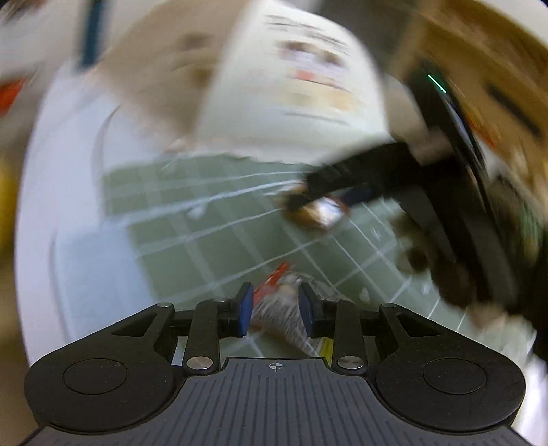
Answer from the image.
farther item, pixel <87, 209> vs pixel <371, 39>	pixel <371, 39>
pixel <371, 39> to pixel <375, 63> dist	179 mm
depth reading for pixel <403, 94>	1188 mm
